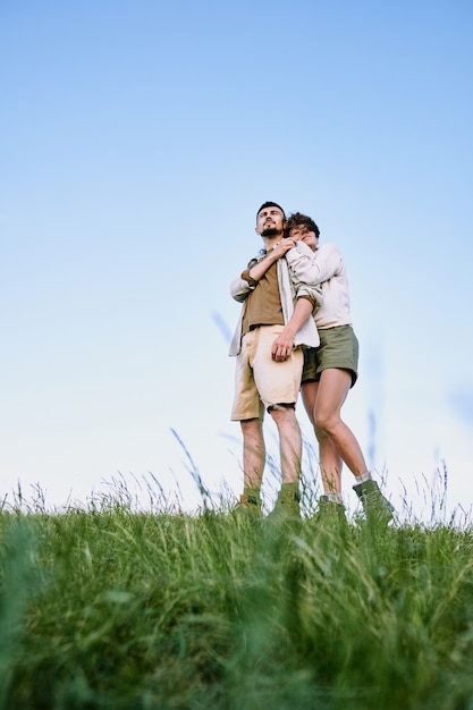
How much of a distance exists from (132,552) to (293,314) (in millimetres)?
2698

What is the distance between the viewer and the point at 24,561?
1.72m

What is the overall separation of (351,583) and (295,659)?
58 cm

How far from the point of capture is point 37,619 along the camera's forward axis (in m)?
2.15

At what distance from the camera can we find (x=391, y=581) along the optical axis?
274 cm

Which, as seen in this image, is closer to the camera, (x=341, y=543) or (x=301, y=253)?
(x=341, y=543)

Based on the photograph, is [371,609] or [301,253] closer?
[371,609]

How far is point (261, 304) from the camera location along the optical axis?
18.4 ft

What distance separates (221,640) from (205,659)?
90 mm

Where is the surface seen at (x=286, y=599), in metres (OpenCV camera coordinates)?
(0.15, 0.73, 2.14)

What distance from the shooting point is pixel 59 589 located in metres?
2.29

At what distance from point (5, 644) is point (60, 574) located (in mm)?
460

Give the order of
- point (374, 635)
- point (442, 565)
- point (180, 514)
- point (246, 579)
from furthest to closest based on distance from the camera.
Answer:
point (180, 514), point (442, 565), point (246, 579), point (374, 635)

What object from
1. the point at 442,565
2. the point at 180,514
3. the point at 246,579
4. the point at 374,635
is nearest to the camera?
the point at 374,635

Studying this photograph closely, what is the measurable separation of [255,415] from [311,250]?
4.82ft

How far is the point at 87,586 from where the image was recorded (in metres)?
2.41

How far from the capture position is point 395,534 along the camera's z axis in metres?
3.73

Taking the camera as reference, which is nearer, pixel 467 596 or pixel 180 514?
pixel 467 596

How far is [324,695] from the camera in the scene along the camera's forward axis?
1.84 m

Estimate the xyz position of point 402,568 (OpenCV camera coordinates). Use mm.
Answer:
(650, 840, 2820)

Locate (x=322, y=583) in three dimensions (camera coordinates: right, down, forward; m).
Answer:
(0.29, 0.77, 2.43)

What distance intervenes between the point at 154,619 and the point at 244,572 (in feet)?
1.44

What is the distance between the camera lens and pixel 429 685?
1.81 meters
